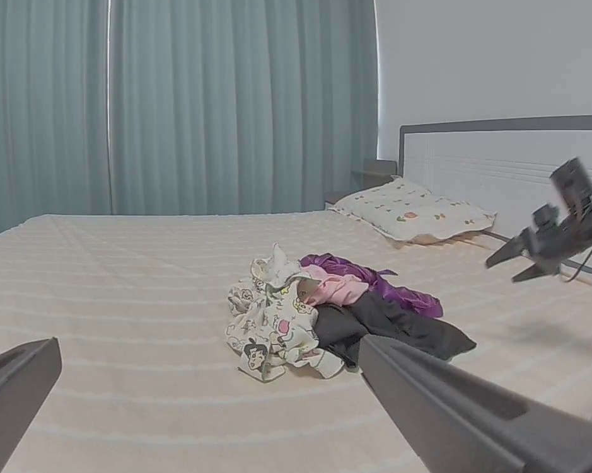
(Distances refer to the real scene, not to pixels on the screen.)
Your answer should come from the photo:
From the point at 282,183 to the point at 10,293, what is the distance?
1608 mm

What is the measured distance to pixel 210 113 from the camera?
1.77 meters

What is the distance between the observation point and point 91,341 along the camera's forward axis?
20.41 inches

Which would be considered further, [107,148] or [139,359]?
[107,148]

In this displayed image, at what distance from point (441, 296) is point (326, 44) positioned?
5.541 feet

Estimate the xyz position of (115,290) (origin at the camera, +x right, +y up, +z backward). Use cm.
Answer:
(-43.4, -14.5, -72.4)

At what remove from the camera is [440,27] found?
135.4 centimetres

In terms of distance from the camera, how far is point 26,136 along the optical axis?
1.49m

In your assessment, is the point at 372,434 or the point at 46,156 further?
the point at 46,156

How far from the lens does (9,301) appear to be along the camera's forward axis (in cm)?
57.4

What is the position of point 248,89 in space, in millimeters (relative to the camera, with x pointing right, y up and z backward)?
(-256, 860, -1792)

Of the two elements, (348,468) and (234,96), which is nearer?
(348,468)

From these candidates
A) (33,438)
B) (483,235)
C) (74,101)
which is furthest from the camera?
(74,101)

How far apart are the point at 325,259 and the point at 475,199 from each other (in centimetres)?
86.8

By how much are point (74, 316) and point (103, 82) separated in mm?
1576

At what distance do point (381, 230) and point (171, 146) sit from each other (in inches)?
49.09

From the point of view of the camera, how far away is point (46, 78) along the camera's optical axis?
1.43 meters

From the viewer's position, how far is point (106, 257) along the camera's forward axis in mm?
919

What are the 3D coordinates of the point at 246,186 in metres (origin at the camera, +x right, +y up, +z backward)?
(-0.294, 0.302, -1.949)

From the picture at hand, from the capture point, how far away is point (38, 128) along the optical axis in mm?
1497

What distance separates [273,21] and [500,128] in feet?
4.54

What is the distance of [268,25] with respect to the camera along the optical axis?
1716 mm

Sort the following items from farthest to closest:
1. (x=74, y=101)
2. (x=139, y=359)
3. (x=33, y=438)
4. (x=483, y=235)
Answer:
(x=74, y=101) > (x=483, y=235) > (x=139, y=359) > (x=33, y=438)
